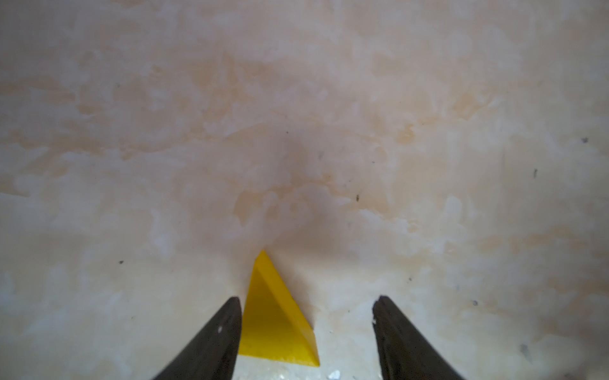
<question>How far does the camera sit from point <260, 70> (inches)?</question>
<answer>approx. 5.6 inches</answer>
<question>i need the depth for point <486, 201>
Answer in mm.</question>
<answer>approx. 145 millimetres</answer>
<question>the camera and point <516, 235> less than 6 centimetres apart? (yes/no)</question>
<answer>no</answer>
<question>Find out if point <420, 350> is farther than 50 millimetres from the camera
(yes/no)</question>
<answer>yes</answer>
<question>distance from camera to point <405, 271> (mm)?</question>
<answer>approx. 138 millimetres</answer>
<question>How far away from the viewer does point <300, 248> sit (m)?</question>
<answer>approx. 0.135 metres</answer>
